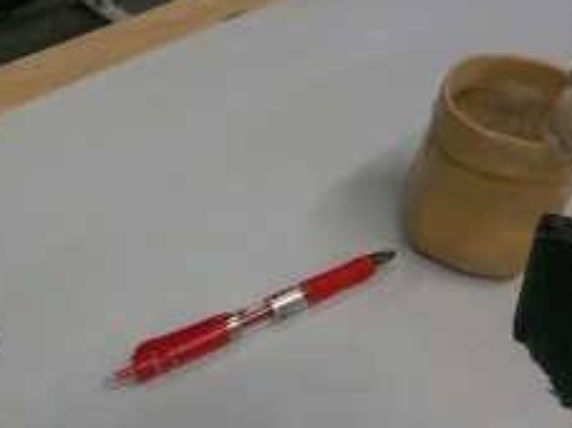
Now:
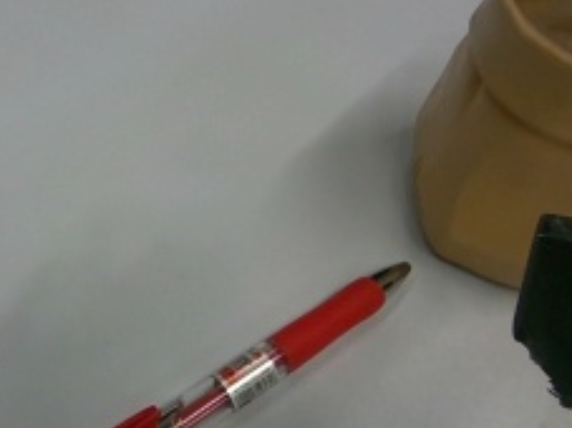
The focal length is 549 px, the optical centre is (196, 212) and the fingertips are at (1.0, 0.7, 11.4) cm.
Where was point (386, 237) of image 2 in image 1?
[382, 238]
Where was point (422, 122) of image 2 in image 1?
[410, 170]
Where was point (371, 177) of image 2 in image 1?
[377, 203]
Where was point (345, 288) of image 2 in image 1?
[350, 261]
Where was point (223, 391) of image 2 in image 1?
[270, 306]
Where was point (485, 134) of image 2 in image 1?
[436, 170]
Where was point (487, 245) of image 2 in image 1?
[442, 237]
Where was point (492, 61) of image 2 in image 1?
[438, 127]
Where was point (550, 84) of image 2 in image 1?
[463, 138]
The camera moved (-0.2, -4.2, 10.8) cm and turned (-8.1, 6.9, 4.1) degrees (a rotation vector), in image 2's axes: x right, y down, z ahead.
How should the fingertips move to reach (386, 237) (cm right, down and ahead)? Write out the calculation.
In image 1: (382, 238)
Lens distortion: small
Corrected for the turn = (382, 238) rotated by (8.1, -6.9, -4.1) degrees = (310, 150)
Shift in y = 150 - 237 = -87 px
Pixels from centre = 150 - 212 = -62 px
Depth = (focal length * move down - pixels from centre * move ahead) / shift = (549 * (-4.2) - (-62) * 10.8) / (-87) = (-2305.8 - (-669.6)) / (-87) = -1636.2 / (-87) = 18.8 cm
Right of the camera = (x - centre x) * depth / focal length = (386 - 196) * 18.8 / 549 = 6.5 cm
Down from the camera = (y - centre y) * depth / focal length = (237 - 212) * 18.8 / 549 = 0.9 cm
From the fingertips = (right, down, depth) - fingertips = (6.5, 0.9, 18.8) - (1.0, 0.7, 11.4) = (5.5, 0.2, 7.4) cm
Between the fingers? no
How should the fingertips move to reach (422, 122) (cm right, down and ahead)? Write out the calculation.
In image 1: (410, 170)
Lens distortion: small
Corrected for the turn = (410, 170) rotated by (8.1, -6.9, -4.1) degrees = (335, 81)
Shift in x = 335 - 422 = -87 px
Pixels from centre = 335 - 196 = 139 px
Depth = (focal length * move right - pixels from centre * move ahead) / shift = (549 * (-0.2) - 139 * 10.8) / (-87) = (-109.8 - 1501.2) / (-87) = -1611 / (-87) = 18.5 cm
Right of the camera = (x - centre x) * depth / focal length = (422 - 196) * 18.5 / 549 = 7.6 cm
Down from the camera = (y - centre y) * depth / focal length = (122 - 212) * 18.5 / 549 = -3.0 cm
From the fingertips = (right, down, depth) - fingertips = (7.6, -3.0, 18.5) - (1.0, 0.7, 11.4) = (6.6, -3.7, 7.1) cm
Between the fingers? no
